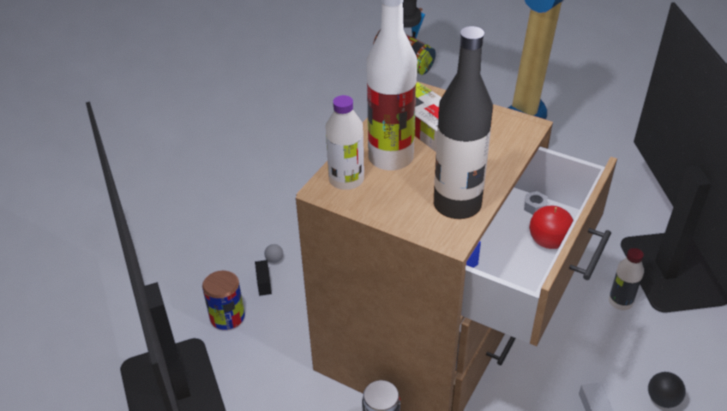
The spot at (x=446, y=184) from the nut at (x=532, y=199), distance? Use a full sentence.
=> In the real scene, the spot at (x=446, y=184) and the nut at (x=532, y=199) are separated by 0.33 meters, point to point.
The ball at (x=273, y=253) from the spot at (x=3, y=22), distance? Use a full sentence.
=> In the real scene, the ball at (x=273, y=253) and the spot at (x=3, y=22) are separated by 1.45 meters, point to point.
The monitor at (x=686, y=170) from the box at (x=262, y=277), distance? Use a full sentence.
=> In the real scene, the monitor at (x=686, y=170) and the box at (x=262, y=277) are separated by 0.89 meters, point to point.
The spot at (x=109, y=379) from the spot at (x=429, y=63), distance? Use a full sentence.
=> In the real scene, the spot at (x=109, y=379) and the spot at (x=429, y=63) are separated by 1.10 meters, point to point.
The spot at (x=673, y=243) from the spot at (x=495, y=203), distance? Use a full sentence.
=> In the real scene, the spot at (x=673, y=243) and the spot at (x=495, y=203) are separated by 0.61 meters, point to point.
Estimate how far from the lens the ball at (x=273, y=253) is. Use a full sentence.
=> The picture puts the ball at (x=273, y=253) at a depth of 1.75 meters.
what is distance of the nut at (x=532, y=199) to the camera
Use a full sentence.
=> The nut at (x=532, y=199) lies at roughly 1.45 meters from the camera.
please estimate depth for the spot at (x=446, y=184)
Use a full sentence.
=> The range from the camera to the spot at (x=446, y=184) is 1.18 meters.
